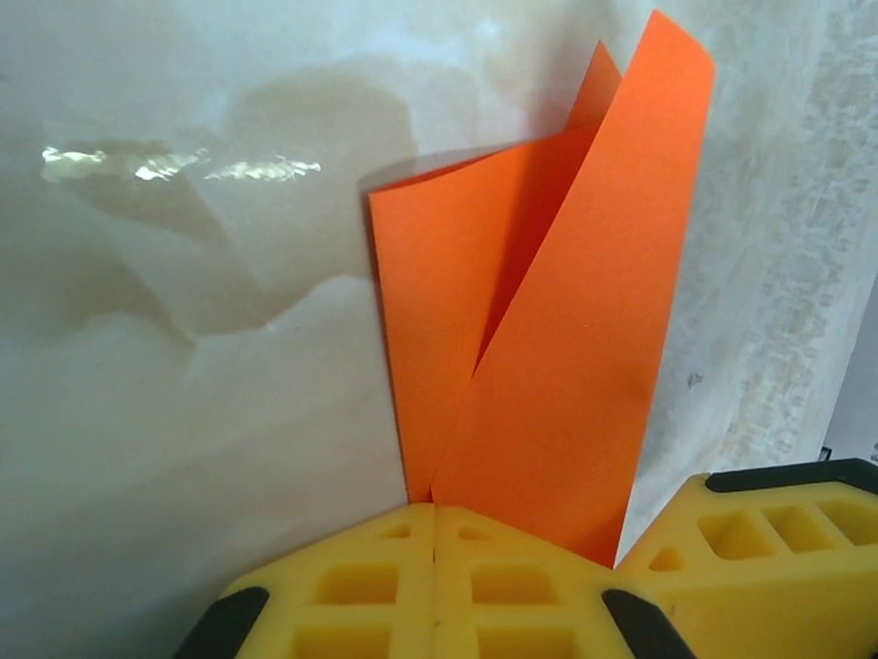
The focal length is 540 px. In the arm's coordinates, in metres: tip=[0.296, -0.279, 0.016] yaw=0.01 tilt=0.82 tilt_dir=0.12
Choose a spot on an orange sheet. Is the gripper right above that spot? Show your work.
Orange sheet: pixel (528, 257)
Where the gripper would land: (424, 524)
Gap right in the image ~ 0.018 m
Gap up in the image ~ 0.046 m
Image right, in the arm's axes = (cos(yaw), sin(yaw)) = (cos(0.01), sin(0.01)) = (1.000, 0.010)
Image up, in the arm's axes = (-sin(yaw), cos(yaw)) = (-0.010, 1.000)
Move = gap right * image right + gap up * image up = 0.018 * (1.000, 0.010) + 0.046 * (-0.010, 1.000) = (0.018, 0.046) m
Target = tip + move = (0.296, -0.279) + (0.018, 0.046) = (0.314, -0.233) m
Length of the move = sqrt(0.018**2 + 0.046**2) = 0.049 m
Lined up (within 0.02 m)? 0.049 >= 0.02, so no
